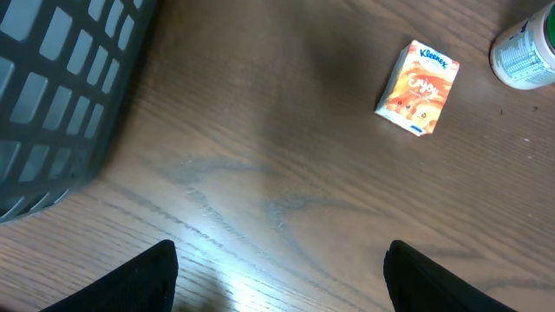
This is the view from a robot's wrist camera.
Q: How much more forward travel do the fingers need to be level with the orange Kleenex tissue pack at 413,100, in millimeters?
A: Estimated 176 millimeters.
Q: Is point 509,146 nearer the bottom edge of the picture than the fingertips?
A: Nope.
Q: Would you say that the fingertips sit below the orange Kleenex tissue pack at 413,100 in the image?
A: Yep.
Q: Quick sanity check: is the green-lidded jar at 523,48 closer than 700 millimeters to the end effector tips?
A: Yep
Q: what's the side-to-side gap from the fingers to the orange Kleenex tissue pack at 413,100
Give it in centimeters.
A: Roughly 11.9 centimeters right.
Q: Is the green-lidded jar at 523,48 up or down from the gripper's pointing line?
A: Shift up.
